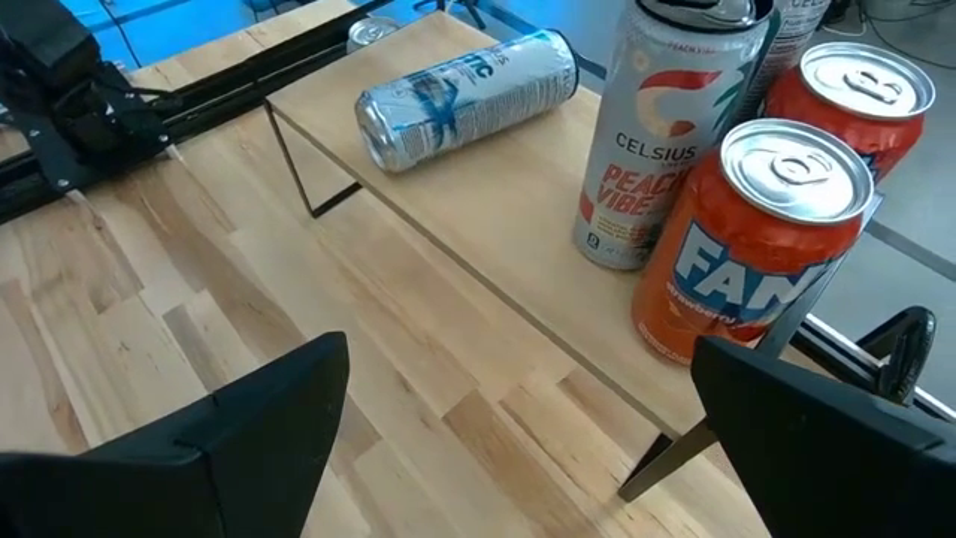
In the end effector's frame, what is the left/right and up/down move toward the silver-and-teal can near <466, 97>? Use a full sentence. Aligning the claw with the silver-and-teal can near <466, 97> in the end effector's frame takes 25 millimetres to the left and 49 millimetres up.
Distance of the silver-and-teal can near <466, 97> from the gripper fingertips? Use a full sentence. From the end effector fingertips to the silver-and-teal can near <466, 97> it is 251 millimetres.
